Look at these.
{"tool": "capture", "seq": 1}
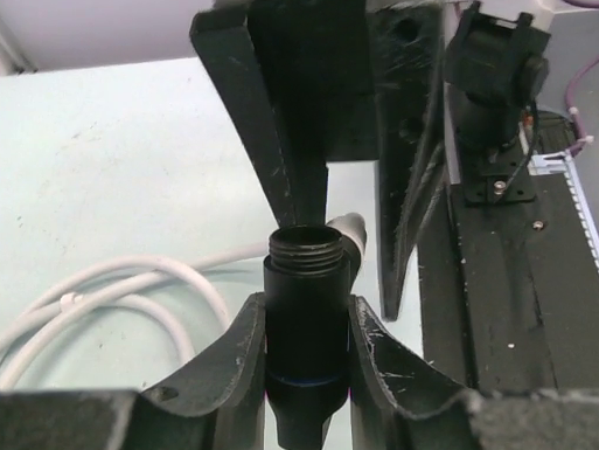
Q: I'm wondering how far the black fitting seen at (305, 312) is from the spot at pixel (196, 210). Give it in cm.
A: 43.0
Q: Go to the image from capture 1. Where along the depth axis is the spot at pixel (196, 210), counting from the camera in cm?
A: 53.4
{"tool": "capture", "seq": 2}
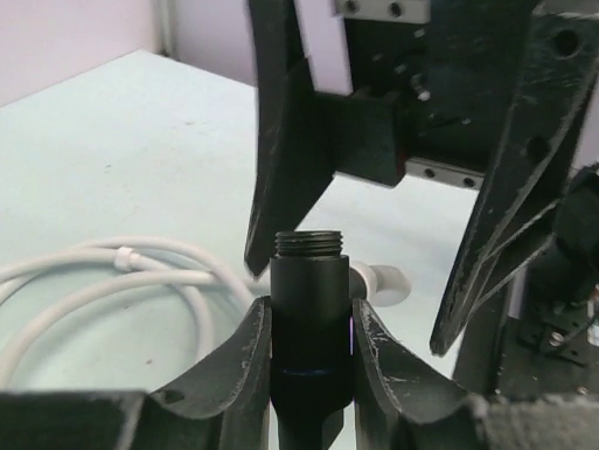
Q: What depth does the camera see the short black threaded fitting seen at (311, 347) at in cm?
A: 12.7
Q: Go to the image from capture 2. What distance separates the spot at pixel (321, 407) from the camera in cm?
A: 12.8
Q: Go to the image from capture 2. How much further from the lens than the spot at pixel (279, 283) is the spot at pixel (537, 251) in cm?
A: 6.6
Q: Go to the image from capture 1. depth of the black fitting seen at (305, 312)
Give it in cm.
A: 12.2
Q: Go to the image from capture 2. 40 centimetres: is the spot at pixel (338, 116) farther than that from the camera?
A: no
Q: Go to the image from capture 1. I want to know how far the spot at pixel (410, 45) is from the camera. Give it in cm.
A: 14.2
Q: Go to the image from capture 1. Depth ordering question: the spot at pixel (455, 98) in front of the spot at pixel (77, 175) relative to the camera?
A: yes
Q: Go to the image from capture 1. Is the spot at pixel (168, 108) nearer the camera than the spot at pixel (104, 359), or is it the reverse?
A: spot at pixel (104, 359)
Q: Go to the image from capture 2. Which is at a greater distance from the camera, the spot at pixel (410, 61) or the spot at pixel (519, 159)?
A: spot at pixel (410, 61)
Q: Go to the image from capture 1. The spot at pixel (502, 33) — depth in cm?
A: 39.6
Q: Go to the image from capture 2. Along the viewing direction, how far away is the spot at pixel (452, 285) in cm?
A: 16.8
